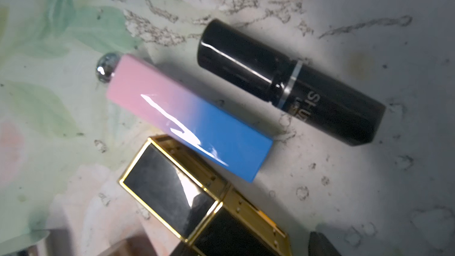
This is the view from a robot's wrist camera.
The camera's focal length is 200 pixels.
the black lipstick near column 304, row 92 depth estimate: 8 centimeters
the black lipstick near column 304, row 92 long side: 8 centimeters
